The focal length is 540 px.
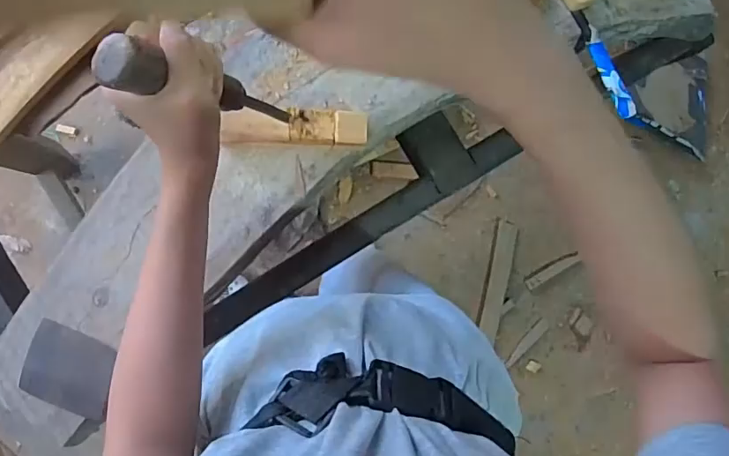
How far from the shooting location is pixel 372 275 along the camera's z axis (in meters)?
0.703

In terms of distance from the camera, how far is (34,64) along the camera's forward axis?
0.526 m

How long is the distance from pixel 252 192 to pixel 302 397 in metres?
0.241

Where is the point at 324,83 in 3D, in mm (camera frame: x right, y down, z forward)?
(-35, -144, 527)

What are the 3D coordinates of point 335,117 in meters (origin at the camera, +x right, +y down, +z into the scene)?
(-0.024, -0.104, 0.503)

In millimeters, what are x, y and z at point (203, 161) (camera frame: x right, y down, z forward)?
(-98, -43, 329)

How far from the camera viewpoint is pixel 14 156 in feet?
3.168

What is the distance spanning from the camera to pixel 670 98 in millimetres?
1457

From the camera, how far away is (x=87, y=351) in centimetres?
47.9

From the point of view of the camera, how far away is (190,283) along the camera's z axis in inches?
13.25

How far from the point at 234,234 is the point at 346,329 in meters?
0.179

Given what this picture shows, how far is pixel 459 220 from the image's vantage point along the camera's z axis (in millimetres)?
1320

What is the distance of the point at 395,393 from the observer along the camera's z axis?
337 mm

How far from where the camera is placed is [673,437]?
0.717 ft
